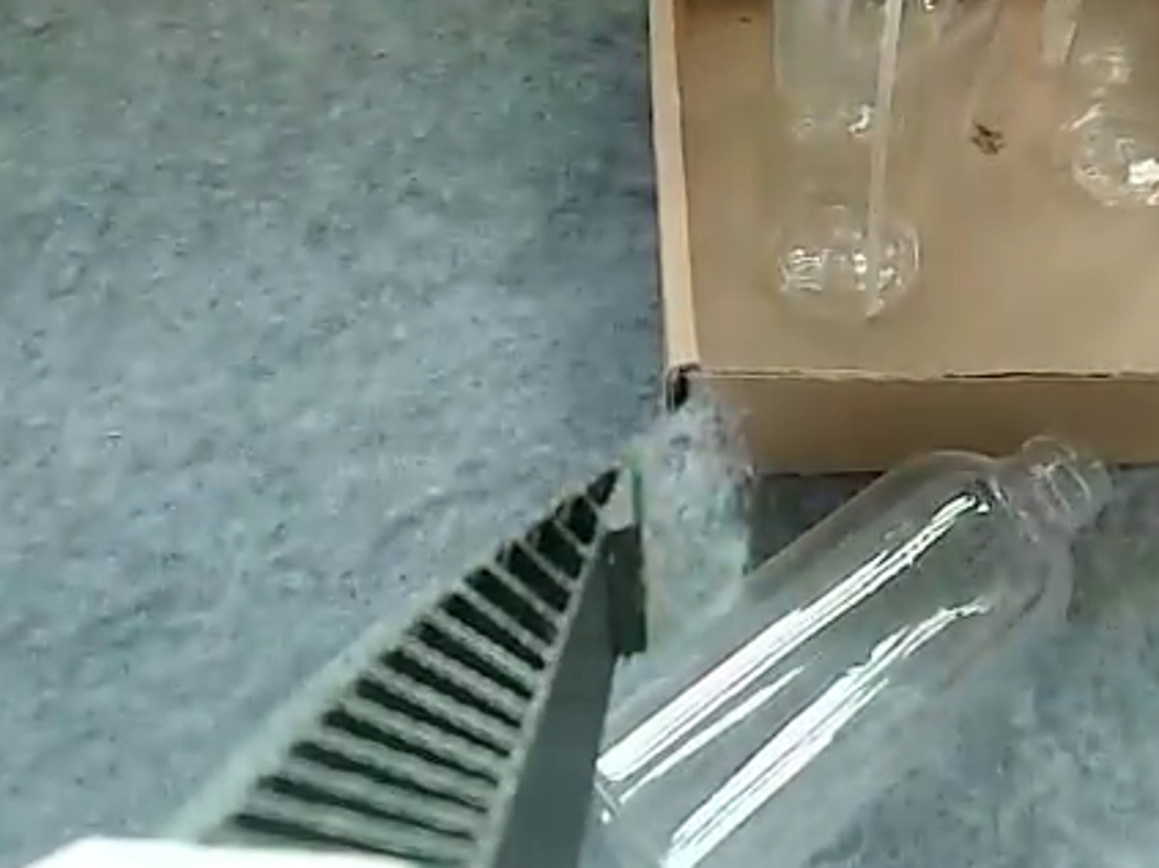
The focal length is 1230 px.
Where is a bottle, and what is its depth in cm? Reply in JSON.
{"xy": [782, 721], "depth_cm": 22.9}
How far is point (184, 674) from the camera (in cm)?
23.1
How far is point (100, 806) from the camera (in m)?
0.217
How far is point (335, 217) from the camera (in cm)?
29.4
